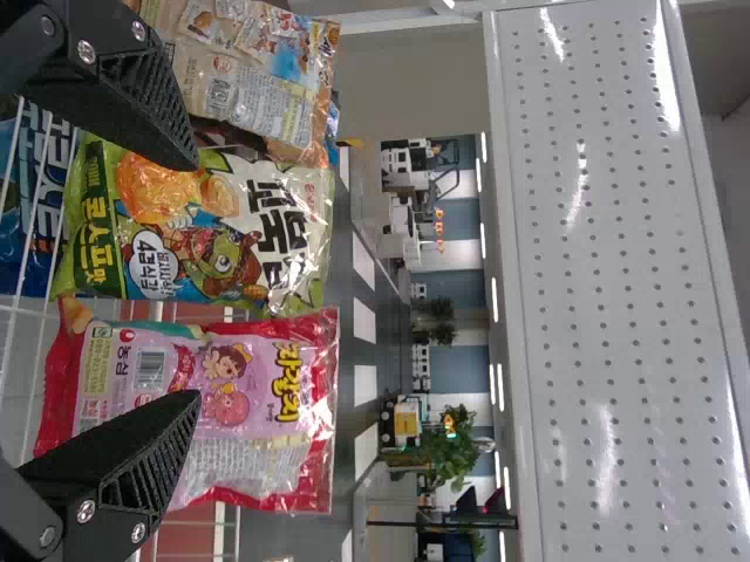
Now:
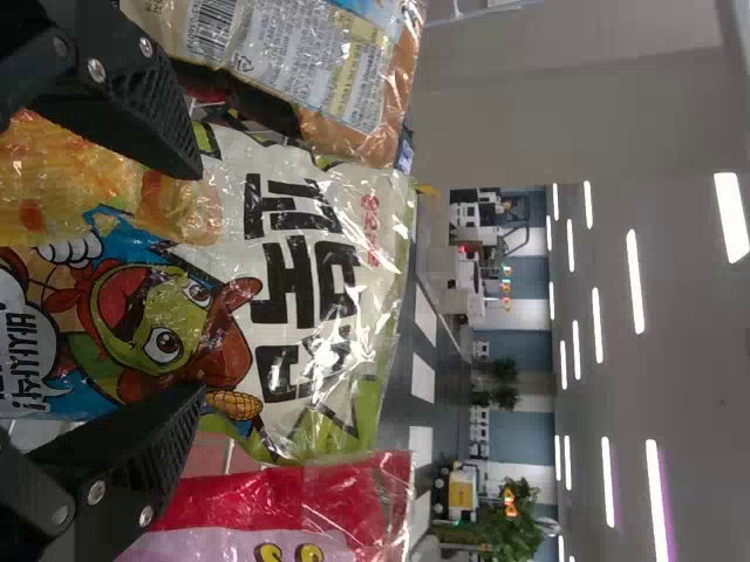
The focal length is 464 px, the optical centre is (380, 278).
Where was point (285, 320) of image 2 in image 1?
[274, 250]
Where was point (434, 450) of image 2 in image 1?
[378, 386]
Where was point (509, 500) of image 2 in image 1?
[449, 424]
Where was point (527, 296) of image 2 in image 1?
[460, 237]
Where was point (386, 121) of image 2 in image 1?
[314, 139]
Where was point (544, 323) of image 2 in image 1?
[477, 262]
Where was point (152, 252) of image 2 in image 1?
[213, 222]
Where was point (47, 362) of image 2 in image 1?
[174, 273]
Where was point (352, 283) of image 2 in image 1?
[304, 231]
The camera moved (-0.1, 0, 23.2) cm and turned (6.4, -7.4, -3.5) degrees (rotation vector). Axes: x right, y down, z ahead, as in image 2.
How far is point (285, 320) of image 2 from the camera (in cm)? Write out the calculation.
Match in image 1: (274, 250)
Lens distortion: small
With the camera's turn undone = (274, 250) rotated by (-6.4, 7.4, 3.5) degrees = (336, 297)
Disparity in x = 336 - 285 = 51 px
Pixels from centre = 336 - 380 = -44 px
Depth = (focal length · move right - pixels from centre · move ahead) / disparity = (464 · (-0.1) - (-44) · 23.2) / 51 = (-46.4 - (-1020.8)) / 51 = 974.4 / 51 = 19.1 cm
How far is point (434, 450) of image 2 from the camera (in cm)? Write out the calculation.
Match in image 1: (378, 386)
Lens distortion: small
With the camera's turn undone = (378, 386) rotated by (-6.4, 7.4, 3.5) degrees = (431, 445)
Disparity in y = 445 - 450 = -5 px, too small to triangulate
Estimated depth ≈ 667.1 cm
